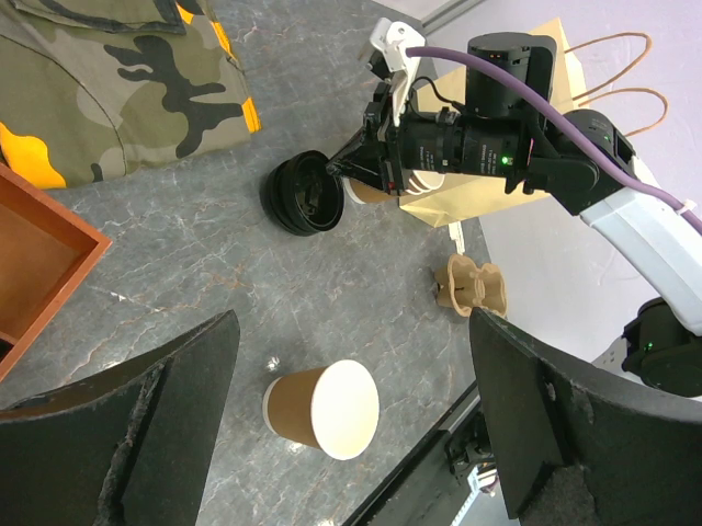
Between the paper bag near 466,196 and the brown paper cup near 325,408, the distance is 406 mm.
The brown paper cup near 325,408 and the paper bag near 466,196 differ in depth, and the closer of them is the brown paper cup.
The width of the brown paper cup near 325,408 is 111 mm.
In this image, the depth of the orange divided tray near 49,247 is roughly 321 mm.
